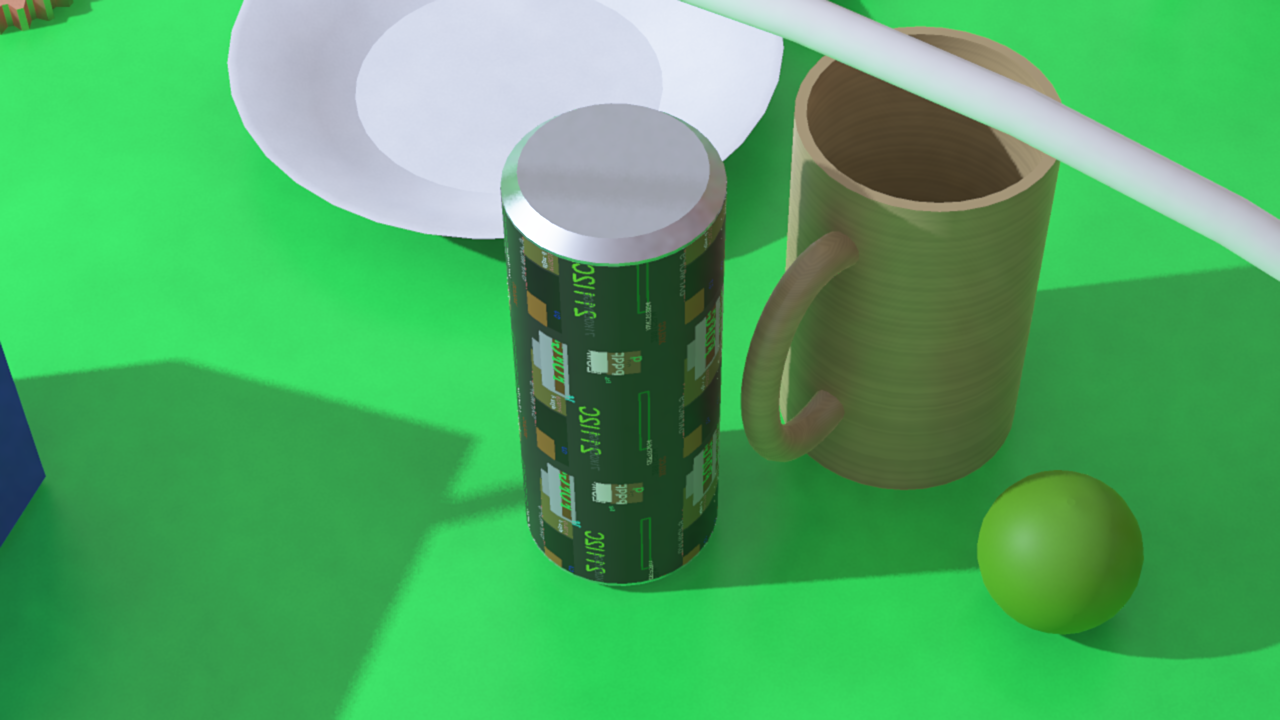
| the spot at (899, 366) / the ball at (1060, 552) distance | 6 centimetres |
| d(the can at (617, 337), the mug at (900, 278)) | 8 centimetres |
| straight-line distance the spot at (434, 18) to the spot at (1073, 230) | 23 centimetres |
